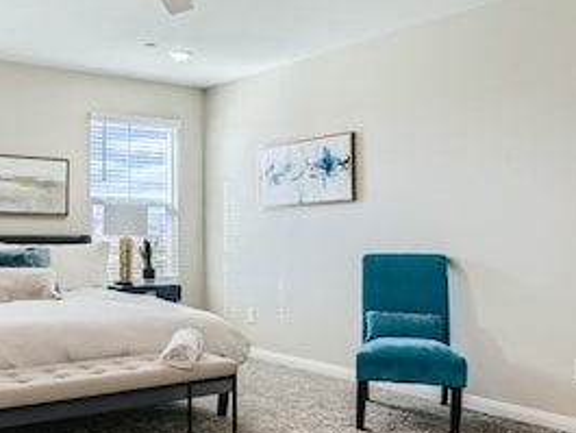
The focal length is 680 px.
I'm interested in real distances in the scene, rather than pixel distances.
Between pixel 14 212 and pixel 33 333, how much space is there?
8.17ft

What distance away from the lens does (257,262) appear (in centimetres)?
606

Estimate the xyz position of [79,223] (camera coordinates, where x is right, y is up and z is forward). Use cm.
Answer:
(-185, -6, 578)

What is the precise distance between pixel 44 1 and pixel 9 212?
2.00 metres

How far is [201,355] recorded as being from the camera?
336 cm

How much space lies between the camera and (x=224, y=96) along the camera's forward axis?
6.47 m

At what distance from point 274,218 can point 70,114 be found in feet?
6.56

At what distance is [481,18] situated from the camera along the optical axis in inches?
181

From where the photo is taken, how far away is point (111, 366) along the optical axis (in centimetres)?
314

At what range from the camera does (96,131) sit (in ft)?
19.5

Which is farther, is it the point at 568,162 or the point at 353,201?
the point at 353,201

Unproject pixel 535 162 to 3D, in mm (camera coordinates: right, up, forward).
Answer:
(1411, 308, 4322)

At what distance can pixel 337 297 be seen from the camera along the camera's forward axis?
5365 millimetres

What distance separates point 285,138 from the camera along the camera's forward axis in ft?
19.2

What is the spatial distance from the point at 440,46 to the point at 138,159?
283 cm

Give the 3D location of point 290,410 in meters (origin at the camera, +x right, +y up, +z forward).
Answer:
(0.00, -1.21, 4.26)

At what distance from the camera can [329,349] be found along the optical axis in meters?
5.39

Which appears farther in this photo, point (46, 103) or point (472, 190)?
point (46, 103)

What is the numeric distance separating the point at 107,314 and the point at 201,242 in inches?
118

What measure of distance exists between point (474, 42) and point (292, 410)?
8.49 feet

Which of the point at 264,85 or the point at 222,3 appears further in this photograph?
the point at 264,85
